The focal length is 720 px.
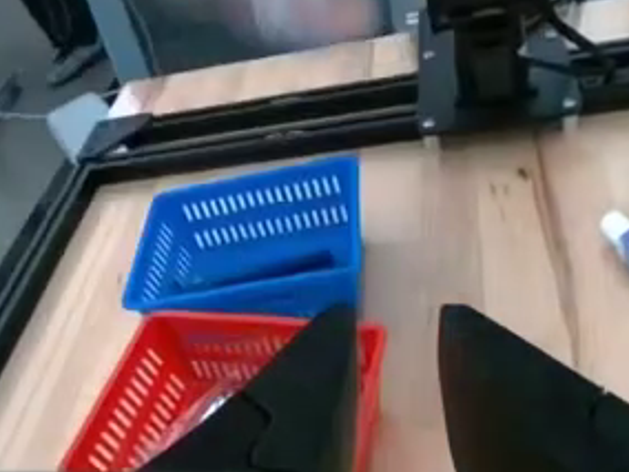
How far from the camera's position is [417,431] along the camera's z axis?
15.48 inches

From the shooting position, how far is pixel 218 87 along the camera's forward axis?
725 mm

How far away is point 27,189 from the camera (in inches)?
94.09

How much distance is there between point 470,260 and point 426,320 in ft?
0.186

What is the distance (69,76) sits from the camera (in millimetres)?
2951

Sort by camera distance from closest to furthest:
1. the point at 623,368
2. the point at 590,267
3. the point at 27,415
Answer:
the point at 623,368
the point at 590,267
the point at 27,415

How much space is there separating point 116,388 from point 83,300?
0.164 meters

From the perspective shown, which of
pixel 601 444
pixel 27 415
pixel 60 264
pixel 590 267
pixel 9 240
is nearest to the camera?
pixel 601 444

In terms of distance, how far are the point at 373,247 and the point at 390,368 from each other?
10.8 cm

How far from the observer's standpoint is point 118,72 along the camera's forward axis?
903 mm

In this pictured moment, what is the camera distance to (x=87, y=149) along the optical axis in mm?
673

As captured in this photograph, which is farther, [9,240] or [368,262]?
[9,240]

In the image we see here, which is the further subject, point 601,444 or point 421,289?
point 421,289

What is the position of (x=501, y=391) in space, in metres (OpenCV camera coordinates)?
(0.020, 0.017, 0.077)

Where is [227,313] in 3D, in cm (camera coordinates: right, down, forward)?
(-5.3, 4.7, 44.2)

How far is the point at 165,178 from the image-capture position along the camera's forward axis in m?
0.640

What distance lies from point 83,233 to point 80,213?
0.084 ft

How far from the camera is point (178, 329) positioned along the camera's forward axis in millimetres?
433

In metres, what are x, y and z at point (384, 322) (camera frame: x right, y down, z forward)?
(0.044, 0.055, 0.456)

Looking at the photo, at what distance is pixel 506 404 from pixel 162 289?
0.436 m

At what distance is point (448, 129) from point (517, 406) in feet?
1.622

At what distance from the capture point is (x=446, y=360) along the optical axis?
0.101 m

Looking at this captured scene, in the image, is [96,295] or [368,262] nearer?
[368,262]
